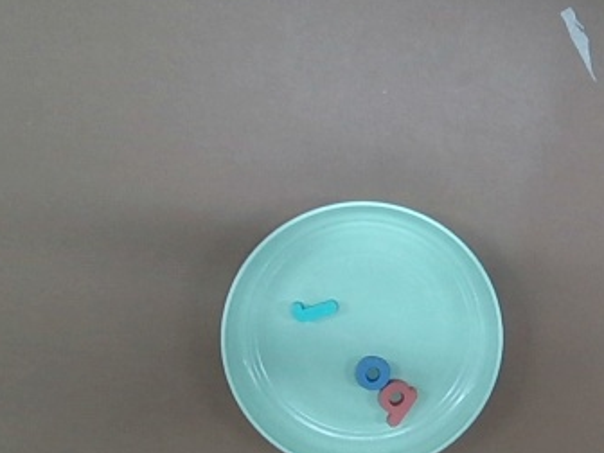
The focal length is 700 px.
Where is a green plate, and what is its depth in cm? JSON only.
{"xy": [416, 297], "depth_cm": 51.0}
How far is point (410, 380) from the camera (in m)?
0.518
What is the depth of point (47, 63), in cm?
48.2
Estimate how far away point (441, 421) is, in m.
0.513
